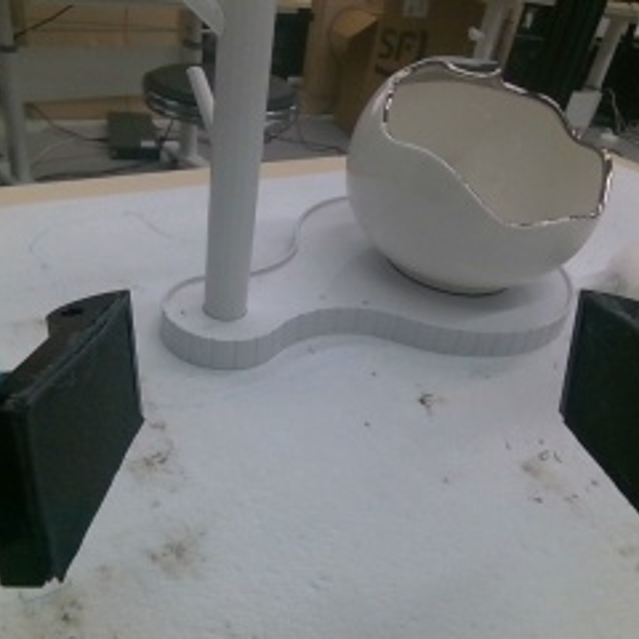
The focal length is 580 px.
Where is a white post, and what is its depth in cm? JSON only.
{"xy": [248, 33], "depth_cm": 20.3}
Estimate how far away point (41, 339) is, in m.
0.26
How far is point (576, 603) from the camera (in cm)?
18.6
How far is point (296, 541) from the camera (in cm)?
19.1
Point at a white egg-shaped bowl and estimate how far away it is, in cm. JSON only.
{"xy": [451, 219], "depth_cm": 26.7}
